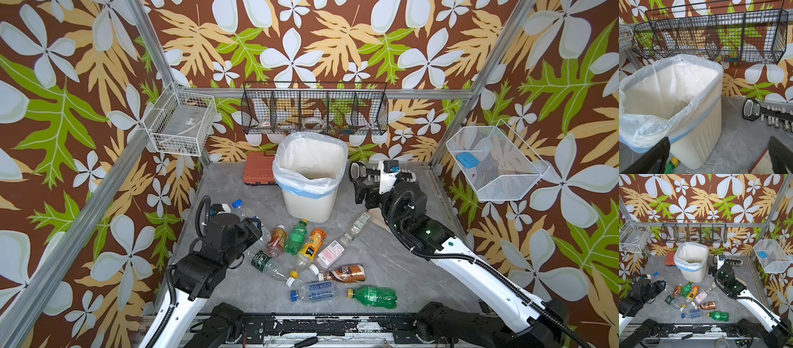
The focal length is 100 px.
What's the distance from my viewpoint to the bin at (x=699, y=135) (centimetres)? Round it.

Maybe 25 centimetres.

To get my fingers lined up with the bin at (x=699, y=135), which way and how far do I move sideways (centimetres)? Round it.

About 4 centimetres left, I think.

